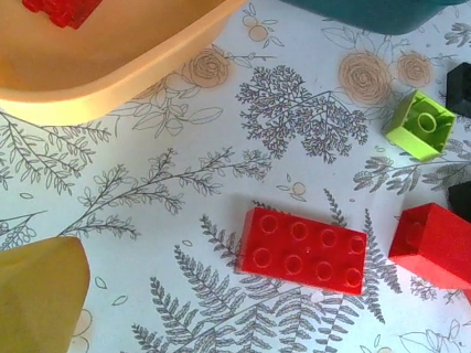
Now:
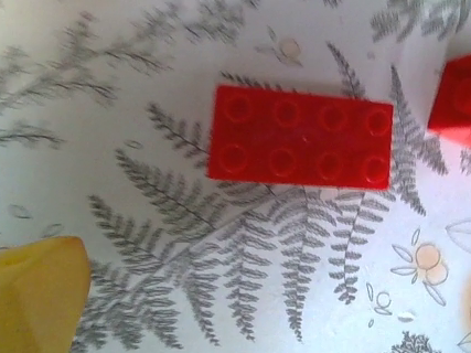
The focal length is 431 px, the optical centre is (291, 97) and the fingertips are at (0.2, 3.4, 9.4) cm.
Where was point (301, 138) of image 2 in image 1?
[307, 249]
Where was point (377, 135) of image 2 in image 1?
[356, 253]
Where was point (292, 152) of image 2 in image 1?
[301, 259]
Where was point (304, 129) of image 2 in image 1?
[310, 243]
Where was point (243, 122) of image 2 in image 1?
[271, 234]
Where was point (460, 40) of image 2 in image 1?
[412, 196]
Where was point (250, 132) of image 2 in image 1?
[275, 242]
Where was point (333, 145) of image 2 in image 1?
[327, 257]
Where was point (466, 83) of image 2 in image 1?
[414, 226]
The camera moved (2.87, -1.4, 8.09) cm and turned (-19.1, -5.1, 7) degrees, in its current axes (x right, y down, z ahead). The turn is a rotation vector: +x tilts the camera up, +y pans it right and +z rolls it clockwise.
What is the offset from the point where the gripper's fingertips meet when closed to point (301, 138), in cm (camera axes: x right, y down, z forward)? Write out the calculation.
Same point in image 1: (307, 249)
Lens distortion: small
Corrected for the turn = (307, 249) rotated by (19.1, 5.1, -7) degrees = (353, 95)
Shift in x = 353 - 301 = 52 px
Pixels from centre = 353 - 291 = 62 px
Depth = (focal length * move right - pixels from centre * move ahead) / shift = (431 * 2.87 - 62 * 8.09) / 52 = (1236.97 - 501.58) / 52 = 735.39 / 52 = 14.1 cm
Right of the camera = (x - centre x) * depth / focal length = (301 - 291) * 14.1 / 431 = 0.3 cm
Down from the camera = (y - centre y) * depth / focal length = (138 - 97) * 14.1 / 431 = 1.3 cm
Offset = (right, down, depth) - fingertips = (0.3, 1.3, 14.1) - (0.2, 3.4, 9.4) = (0.1, -2.1, 4.7) cm
Between the fingers? no
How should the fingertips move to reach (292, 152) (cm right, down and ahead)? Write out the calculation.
Same point in image 1: (301, 259)
Lens distortion: small
Corrected for the turn = (301, 259) rotated by (19.1, 5.1, -7) degrees = (348, 105)
Shift in x = 348 - 292 = 56 px
Pixels from centre = 348 - 291 = 57 px
Depth = (focal length * move right - pixels from centre * move ahead) / shift = (431 * 2.87 - 57 * 8.09) / 56 = (1236.97 - 461.13) / 56 = 775.84 / 56 = 13.9 cm
Right of the camera = (x - centre x) * depth / focal length = (292 - 291) * 13.9 / 431 = 0.0 cm
Down from the camera = (y - centre y) * depth / focal length = (152 - 97) * 13.9 / 431 = 1.8 cm
Offset = (right, down, depth) - fingertips = (0.0, 1.8, 13.9) - (0.2, 3.4, 9.4) = (-0.2, -1.6, 4.5) cm
Between the fingers? no
